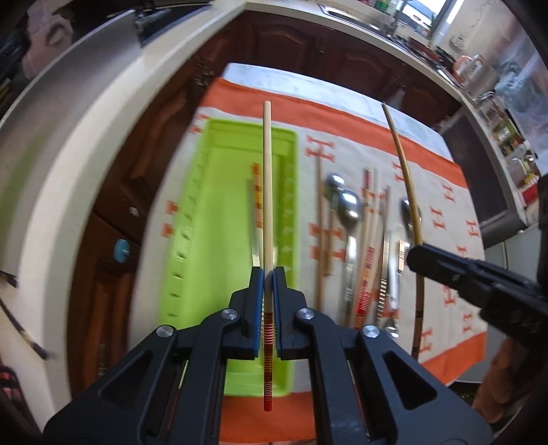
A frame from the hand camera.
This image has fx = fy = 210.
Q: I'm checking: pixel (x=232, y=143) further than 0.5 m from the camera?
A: No
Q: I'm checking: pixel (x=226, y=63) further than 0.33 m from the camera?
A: Yes
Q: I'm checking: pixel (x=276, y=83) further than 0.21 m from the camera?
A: Yes
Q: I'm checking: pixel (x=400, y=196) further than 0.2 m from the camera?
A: Yes
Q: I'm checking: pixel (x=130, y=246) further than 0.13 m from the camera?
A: Yes
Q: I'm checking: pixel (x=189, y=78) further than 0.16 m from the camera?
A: Yes
